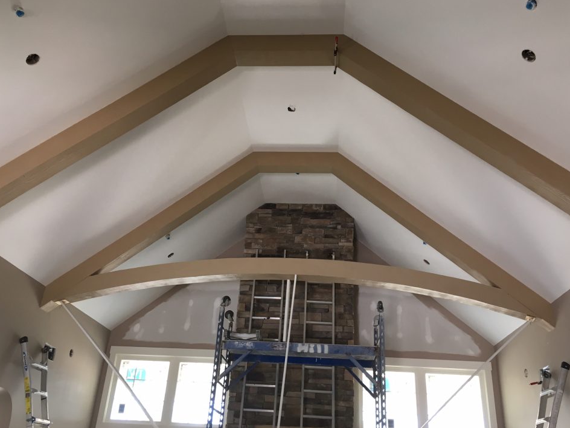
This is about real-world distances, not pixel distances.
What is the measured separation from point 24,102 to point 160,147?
1.41 m

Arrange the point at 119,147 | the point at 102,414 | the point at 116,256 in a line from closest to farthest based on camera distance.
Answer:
the point at 119,147, the point at 116,256, the point at 102,414

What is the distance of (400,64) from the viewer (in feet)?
13.6

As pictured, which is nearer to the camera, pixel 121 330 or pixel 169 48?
pixel 169 48

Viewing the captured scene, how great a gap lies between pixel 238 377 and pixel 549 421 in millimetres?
3304

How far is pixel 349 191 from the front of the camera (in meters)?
6.53

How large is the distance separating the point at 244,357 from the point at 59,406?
6.88ft

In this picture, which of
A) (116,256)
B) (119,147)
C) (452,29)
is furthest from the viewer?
(116,256)

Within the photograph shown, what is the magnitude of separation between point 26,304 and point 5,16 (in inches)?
117

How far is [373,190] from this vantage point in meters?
5.69

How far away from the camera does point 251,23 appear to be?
4229 mm

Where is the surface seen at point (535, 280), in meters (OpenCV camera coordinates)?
(2.40, 0.64, 4.89)

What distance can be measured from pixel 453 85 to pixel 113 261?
3.74 m

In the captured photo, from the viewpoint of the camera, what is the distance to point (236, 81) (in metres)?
4.82

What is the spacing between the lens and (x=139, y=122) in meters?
4.22

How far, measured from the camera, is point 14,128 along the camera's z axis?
372 centimetres

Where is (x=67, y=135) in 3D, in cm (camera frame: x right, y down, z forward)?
(-170, -61, 399)

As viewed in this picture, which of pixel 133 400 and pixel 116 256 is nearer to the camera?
pixel 116 256

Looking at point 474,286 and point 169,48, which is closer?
point 169,48

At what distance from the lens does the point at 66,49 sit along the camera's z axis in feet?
11.4

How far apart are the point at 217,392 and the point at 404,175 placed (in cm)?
358

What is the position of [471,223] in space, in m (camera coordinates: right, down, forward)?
(1.79, 0.10, 4.90)

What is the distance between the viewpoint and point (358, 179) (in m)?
5.81
